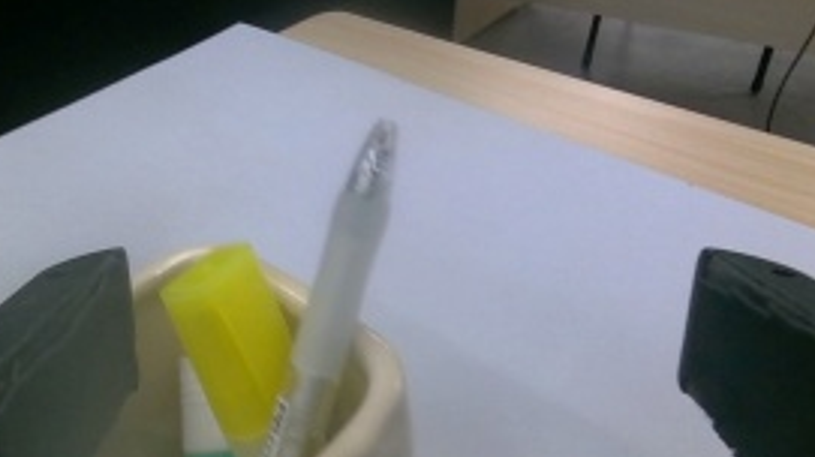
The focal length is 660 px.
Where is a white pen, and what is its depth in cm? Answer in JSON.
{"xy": [287, 437], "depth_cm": 14.0}
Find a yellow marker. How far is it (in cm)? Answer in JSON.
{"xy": [221, 299], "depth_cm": 14.4}
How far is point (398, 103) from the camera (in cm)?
43.1
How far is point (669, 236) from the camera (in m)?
0.31
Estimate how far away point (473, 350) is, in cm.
27.0
